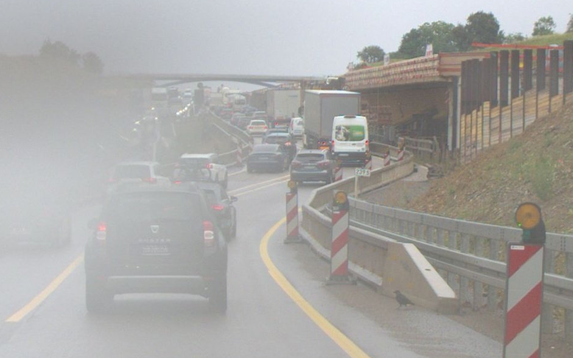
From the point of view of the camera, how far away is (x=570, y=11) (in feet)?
50.6

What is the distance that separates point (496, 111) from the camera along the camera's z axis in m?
15.5

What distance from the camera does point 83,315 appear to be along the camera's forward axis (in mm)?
25481

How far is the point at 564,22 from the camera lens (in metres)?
15.5
